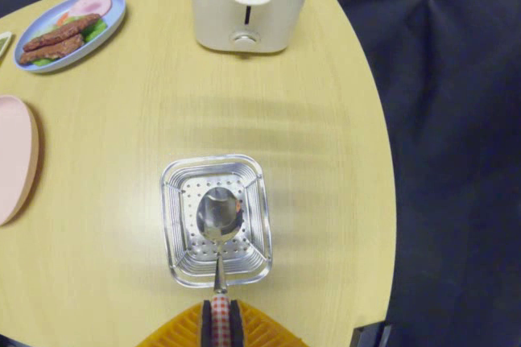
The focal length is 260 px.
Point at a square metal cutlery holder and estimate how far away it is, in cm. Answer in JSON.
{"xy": [254, 251], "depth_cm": 27.7}
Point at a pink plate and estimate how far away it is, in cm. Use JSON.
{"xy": [9, 154], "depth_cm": 26.4}
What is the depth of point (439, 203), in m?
0.626
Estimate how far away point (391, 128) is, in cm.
80.2
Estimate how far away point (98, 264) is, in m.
0.269
